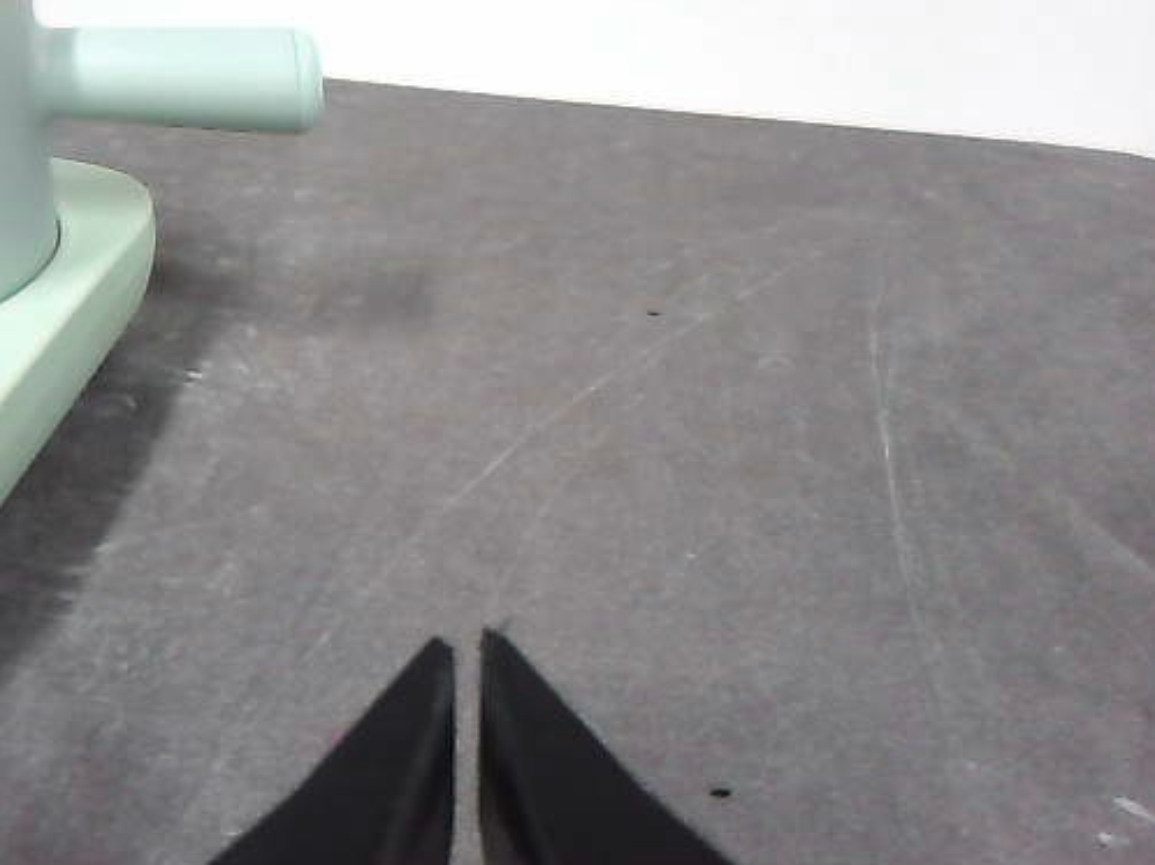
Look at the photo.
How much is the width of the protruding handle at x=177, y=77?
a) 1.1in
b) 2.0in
a)
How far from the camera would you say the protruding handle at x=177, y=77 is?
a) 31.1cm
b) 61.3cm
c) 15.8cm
a)
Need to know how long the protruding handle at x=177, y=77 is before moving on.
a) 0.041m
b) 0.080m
b)
